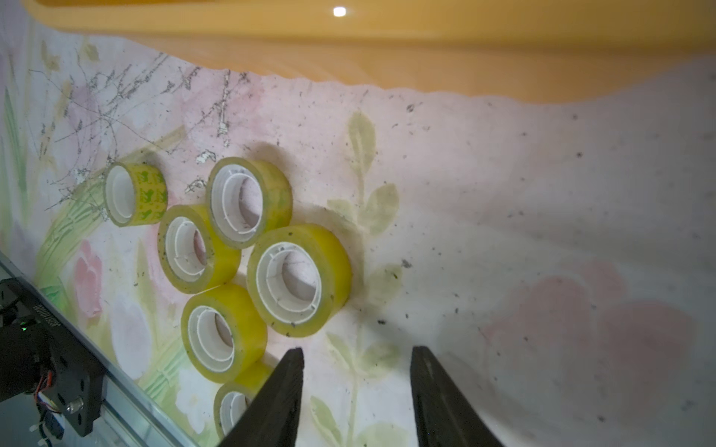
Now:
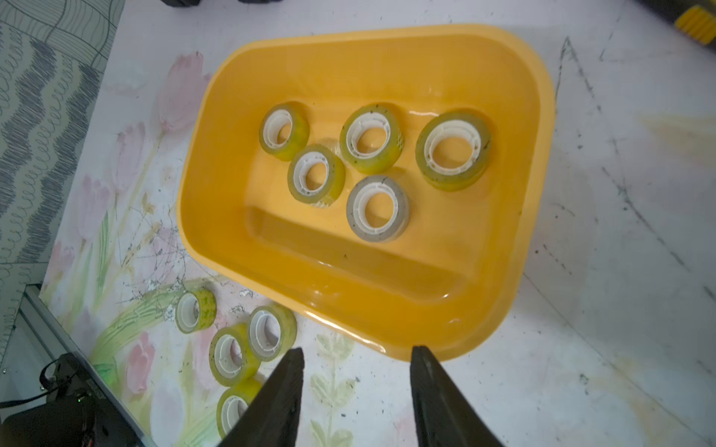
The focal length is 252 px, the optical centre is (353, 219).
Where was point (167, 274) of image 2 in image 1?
[96, 155]
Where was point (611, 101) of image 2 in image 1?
out of view
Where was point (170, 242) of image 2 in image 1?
[89, 107]
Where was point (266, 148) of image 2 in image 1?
out of view
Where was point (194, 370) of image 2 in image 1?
[152, 281]
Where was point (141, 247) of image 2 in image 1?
[56, 126]
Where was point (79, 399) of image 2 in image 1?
[25, 327]
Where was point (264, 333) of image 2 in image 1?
[238, 210]
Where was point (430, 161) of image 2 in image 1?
out of view
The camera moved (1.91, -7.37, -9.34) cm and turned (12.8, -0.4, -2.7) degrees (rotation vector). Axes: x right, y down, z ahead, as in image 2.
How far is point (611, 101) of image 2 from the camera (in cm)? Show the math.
Match in image 1: out of view, so can't triangulate
Depth by eye ~ 15.4 cm
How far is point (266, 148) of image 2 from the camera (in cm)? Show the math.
Match in image 1: out of view, so can't triangulate
Depth by eye ~ 23.7 cm
